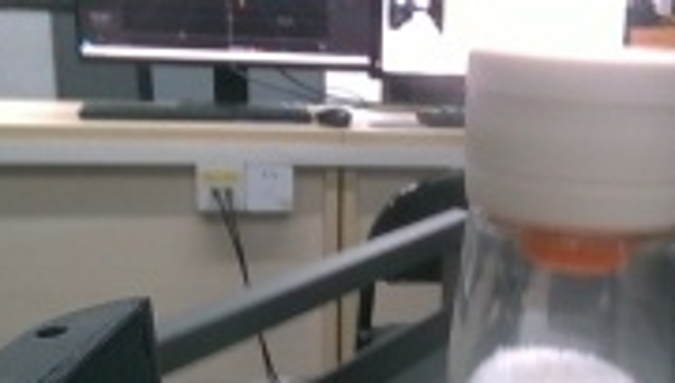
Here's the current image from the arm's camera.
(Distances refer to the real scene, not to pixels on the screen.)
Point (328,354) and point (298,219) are 0.3 m apart.
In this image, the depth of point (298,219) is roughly 1.6 m.
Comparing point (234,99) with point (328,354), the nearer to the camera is point (328,354).
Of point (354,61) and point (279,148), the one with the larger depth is point (354,61).
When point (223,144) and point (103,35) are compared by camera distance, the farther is point (103,35).
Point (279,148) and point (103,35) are 0.5 m apart.
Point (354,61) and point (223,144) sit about 0.5 m from each other.
